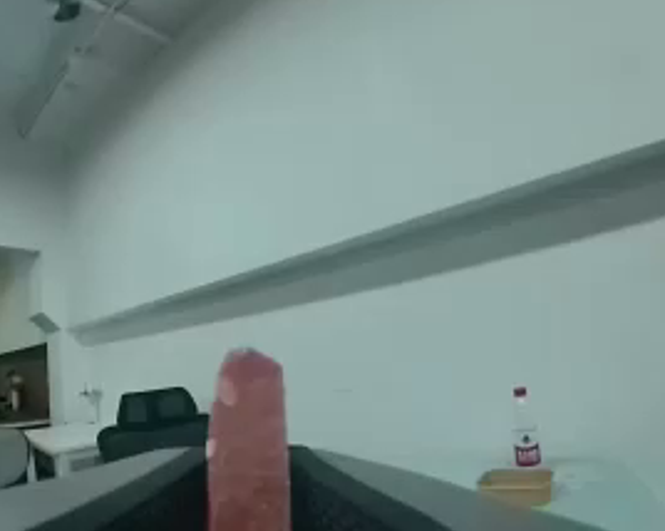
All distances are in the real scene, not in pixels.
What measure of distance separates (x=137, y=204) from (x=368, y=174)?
1.468 metres

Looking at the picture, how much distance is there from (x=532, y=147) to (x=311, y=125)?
76.2 centimetres

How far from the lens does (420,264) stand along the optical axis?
1.271 metres

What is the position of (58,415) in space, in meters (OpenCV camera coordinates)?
(-2.164, 1.235, 2.376)

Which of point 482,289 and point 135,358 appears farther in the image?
point 135,358

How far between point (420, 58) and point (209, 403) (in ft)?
5.663

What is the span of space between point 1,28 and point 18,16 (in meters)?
0.178

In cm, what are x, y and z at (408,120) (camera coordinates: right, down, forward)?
(24.9, -45.8, 117.0)

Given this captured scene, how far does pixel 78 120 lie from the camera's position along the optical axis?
2508mm

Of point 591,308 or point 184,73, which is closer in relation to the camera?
point 591,308

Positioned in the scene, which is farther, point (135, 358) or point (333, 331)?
point (135, 358)

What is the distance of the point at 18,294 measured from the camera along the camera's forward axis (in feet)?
11.666

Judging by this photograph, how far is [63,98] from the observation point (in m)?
2.194

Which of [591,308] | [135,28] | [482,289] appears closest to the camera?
[591,308]

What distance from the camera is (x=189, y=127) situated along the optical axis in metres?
1.788

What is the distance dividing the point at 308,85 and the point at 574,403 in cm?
139.1

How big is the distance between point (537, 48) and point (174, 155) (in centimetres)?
166.7

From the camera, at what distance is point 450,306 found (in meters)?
1.204

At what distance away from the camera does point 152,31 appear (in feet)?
6.065

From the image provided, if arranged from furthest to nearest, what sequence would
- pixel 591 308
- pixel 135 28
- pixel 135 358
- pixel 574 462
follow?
pixel 135 358, pixel 135 28, pixel 591 308, pixel 574 462

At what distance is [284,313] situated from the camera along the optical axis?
1545 millimetres

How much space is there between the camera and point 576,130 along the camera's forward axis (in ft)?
2.991

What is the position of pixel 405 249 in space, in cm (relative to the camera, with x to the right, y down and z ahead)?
(25.2, -5.5, 130.6)
